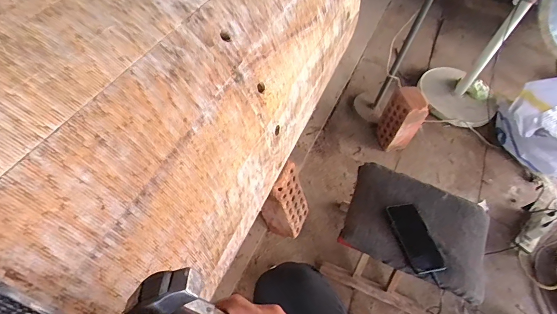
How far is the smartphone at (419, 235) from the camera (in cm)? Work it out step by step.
Opposite edges: (396, 205), (432, 272)
Actual size parallel to the image plane ≈ 17.2 cm
Size in pixels = √((432 − 396)² + (272 − 205)²) = 76 px
Focal length ≈ 330 px
Depth = focal length × actual size / size in pixels = 330 × 17.2 / 76 = 74.7 cm
